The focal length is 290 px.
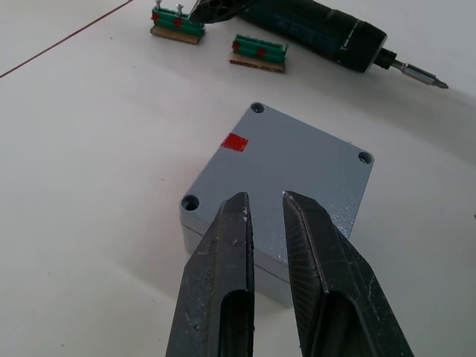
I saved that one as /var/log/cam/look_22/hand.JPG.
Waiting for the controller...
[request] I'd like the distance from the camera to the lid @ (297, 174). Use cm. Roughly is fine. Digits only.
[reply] 14
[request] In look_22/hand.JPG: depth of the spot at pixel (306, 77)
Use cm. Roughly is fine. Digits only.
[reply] 26
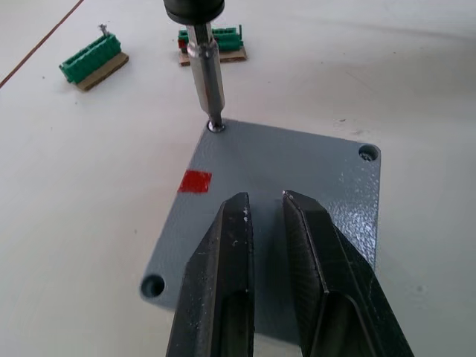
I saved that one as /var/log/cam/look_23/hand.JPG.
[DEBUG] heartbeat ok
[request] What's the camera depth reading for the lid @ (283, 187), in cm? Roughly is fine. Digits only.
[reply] 11
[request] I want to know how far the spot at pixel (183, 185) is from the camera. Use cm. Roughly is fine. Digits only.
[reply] 11
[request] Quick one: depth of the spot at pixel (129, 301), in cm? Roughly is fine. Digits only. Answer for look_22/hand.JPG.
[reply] 15
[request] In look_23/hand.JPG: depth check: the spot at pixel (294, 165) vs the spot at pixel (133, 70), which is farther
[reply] spot at pixel (133, 70)
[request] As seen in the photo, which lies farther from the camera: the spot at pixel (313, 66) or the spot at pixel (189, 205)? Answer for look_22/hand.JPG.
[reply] spot at pixel (313, 66)
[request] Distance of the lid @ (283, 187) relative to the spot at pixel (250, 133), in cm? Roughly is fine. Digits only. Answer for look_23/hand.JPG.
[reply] 3
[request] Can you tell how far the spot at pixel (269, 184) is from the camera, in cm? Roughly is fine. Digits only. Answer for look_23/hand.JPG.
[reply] 11
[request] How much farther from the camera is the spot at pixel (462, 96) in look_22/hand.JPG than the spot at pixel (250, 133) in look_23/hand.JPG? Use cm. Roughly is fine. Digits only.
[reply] 15
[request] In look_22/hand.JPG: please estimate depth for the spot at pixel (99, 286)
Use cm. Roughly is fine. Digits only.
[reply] 15
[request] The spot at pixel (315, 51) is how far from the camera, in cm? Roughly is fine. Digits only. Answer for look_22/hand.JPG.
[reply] 28
